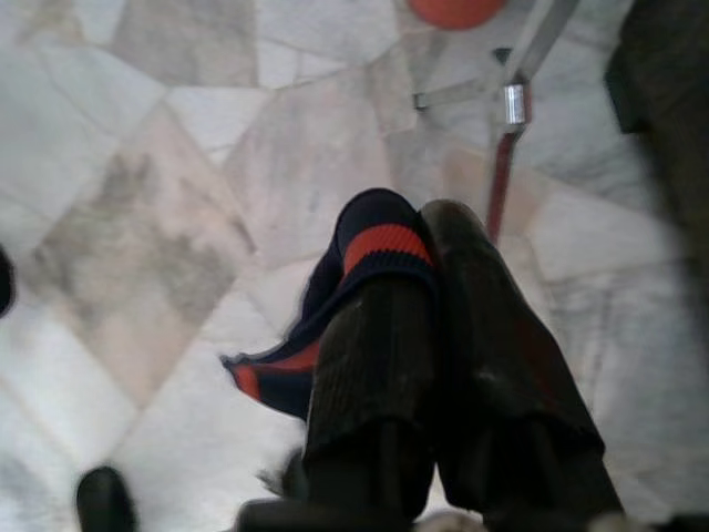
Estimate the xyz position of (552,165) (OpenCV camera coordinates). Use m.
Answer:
(0.340, -0.164, 0.780)

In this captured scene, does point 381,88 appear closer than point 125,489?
No

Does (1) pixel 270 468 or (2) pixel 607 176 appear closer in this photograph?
(1) pixel 270 468

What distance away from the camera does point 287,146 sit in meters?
0.761

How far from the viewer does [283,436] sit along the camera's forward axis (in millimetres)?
639

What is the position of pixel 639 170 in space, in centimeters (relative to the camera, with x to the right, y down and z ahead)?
(50.7, -16.1, 80.1)

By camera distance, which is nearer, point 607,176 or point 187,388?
point 187,388

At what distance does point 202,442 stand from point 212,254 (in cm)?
28.1

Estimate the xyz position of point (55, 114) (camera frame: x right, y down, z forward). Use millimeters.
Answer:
(-545, -261, 801)

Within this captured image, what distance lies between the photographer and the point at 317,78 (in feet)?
2.618

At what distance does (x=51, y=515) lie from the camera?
24.43 inches

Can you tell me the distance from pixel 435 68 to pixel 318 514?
847mm

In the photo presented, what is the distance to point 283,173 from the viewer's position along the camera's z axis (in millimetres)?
748

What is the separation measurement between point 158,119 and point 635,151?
2.809ft

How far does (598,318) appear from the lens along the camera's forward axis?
699 mm

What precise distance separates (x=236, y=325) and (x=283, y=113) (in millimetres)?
372

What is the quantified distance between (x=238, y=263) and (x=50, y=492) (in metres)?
0.415

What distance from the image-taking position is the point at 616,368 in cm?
67.8

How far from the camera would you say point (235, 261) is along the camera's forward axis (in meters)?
0.708

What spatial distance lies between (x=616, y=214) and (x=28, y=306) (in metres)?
0.977

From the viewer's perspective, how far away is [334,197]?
735 millimetres
